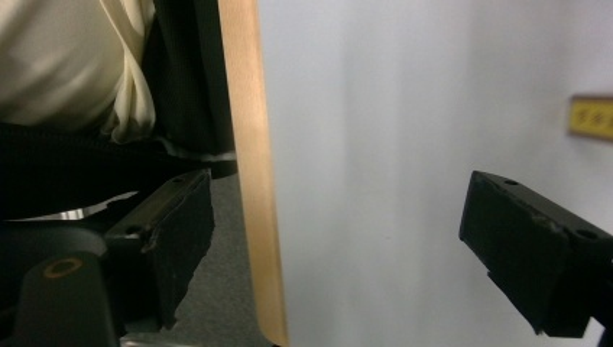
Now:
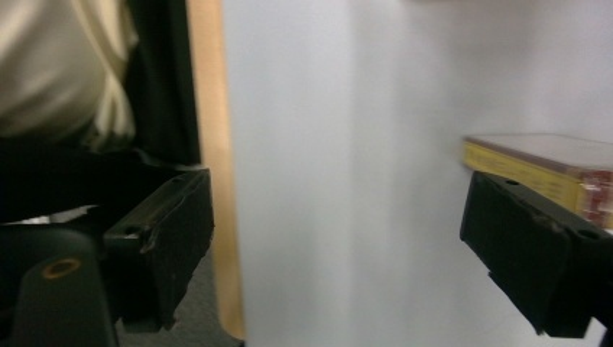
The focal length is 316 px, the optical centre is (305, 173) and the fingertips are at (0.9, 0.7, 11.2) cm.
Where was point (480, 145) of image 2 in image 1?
[599, 101]
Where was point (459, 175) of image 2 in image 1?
[563, 148]
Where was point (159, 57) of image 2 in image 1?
[180, 28]
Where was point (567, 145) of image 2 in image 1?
out of view
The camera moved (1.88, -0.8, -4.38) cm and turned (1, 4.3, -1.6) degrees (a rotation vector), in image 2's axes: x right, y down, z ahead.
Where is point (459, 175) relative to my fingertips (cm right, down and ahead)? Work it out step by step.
In image 1: (563, 148)
Lens distortion: small
Corrected for the turn = (563, 148) rotated by (-1, -4.3, 1.6) degrees = (526, 161)
Shift in x = 526 − 459 = 67 px
Pixels from centre = 526 − 305 = 221 px
Depth = (focal length × move right − pixels from centre × move ahead) ÷ shift = (316 × 1.88 − 221 × (-4.38)) ÷ 67 = (594.08 − (-967.98)) ÷ 67 = 1562.06 ÷ 67 = 23.3 cm
Right of the camera = (x − centre x) × depth ÷ focal length = (459 − 305) × 23.3 ÷ 316 = 11.4 cm
Down from the camera = (y − centre y) × depth ÷ focal length = (175 − 173) × 23.3 ÷ 316 = 0.1 cm
From the fingertips = (right, down, depth) − fingertips = (11.4, 0.1, 23.3) − (0.9, 0.7, 11.2) = (10.5, -0.6, 12.1) cm
Between the fingers? no
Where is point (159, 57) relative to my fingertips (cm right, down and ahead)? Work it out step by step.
In image 1: (180, 28)
Lens distortion: small
Corrected for the turn = (180, 28) rotated by (-1, -4.3, 1.6) degrees = (157, 26)
Shift in y = 26 − 57 = -31 px
Pixels from centre = 26 − 173 = -147 px
Depth = (focal length × move down − pixels from centre × move ahead) ÷ shift = (316 × (-0.8) − (-147) × (-4.38)) ÷ (-31) = (-252.8 − 643.86) ÷ (-31) = -896.66 ÷ (-31) = 28.9 cm
Right of the camera ≈ -13.5 cm
Down from the camera ≈ -10.7 cm
From the fingertips = (right, down, depth) − fingertips = (-13.5, -10.7, 28.9) − (0.9, 0.7, 11.2) = (-14.4, -11.4, 17.7) cm
Between the fingers? no
